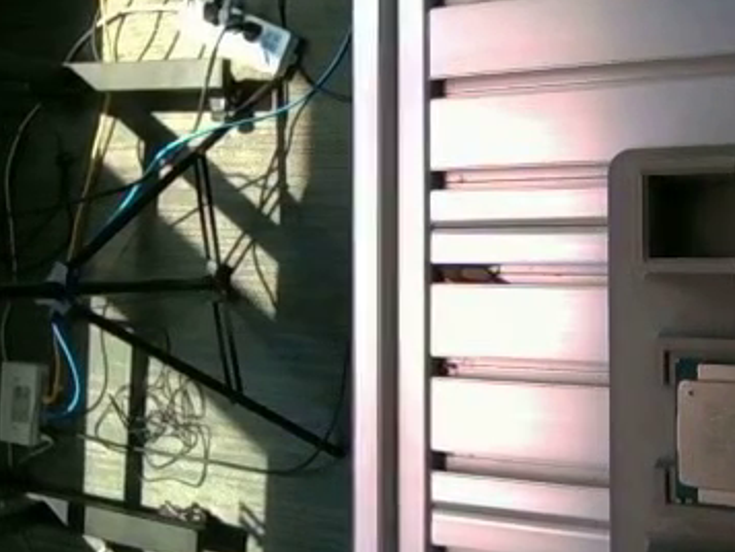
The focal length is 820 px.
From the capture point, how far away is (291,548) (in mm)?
1509

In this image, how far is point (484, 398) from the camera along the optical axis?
37.7 cm

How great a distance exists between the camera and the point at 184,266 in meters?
1.54

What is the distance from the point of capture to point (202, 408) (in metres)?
1.54

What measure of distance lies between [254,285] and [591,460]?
1.18 metres

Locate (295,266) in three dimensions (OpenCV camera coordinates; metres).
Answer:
(-0.126, -0.018, 1.472)

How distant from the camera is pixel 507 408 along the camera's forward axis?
0.37 meters

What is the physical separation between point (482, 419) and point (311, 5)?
3.999ft

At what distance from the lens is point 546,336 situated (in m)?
0.36

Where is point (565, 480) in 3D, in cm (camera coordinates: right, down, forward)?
(8.8, 9.1, 36.5)

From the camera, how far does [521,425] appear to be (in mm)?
370

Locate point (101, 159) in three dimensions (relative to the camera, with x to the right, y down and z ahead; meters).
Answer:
(-0.527, -0.233, 1.644)

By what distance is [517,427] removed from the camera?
371mm

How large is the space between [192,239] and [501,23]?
124.3cm

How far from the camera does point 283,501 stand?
1.51 m
